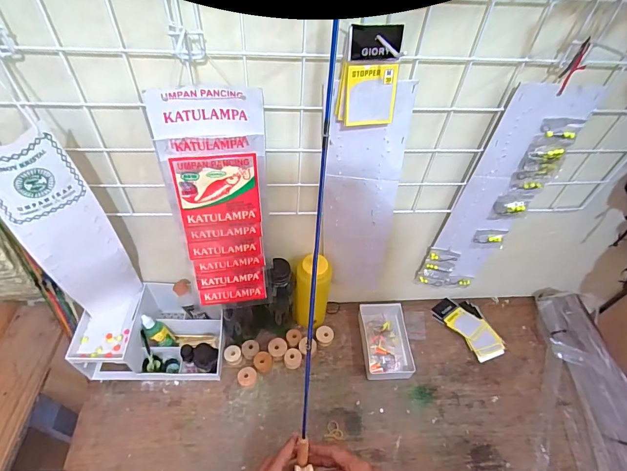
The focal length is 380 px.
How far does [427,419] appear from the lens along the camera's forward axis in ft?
2.145

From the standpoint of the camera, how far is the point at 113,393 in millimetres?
653

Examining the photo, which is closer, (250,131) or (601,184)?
(250,131)

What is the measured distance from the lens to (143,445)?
611 mm

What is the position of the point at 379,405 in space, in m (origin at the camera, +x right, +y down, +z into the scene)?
(0.116, 0.299, 0.674)

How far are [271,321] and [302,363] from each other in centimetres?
9.4

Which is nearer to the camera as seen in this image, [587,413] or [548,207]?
[548,207]

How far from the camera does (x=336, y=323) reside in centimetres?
76.4

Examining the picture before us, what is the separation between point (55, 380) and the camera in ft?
3.766

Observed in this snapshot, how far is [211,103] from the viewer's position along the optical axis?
1.336ft

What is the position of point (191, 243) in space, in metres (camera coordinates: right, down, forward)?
(-0.165, 0.010, 0.517)

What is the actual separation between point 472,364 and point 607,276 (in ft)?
1.183

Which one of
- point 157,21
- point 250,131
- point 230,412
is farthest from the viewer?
point 230,412

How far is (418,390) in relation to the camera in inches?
27.10

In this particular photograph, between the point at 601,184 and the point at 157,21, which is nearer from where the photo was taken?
the point at 157,21

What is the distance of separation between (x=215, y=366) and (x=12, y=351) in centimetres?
31.7

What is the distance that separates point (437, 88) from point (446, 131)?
5.5cm

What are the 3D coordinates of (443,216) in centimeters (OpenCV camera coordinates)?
(20.9, -3.1, 61.6)

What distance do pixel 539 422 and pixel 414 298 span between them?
29.4 centimetres

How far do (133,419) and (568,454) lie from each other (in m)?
0.721

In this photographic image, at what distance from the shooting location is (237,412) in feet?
2.140

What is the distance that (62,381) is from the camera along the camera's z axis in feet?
3.815

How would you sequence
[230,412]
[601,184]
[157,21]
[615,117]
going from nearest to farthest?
[157,21] → [615,117] → [601,184] → [230,412]
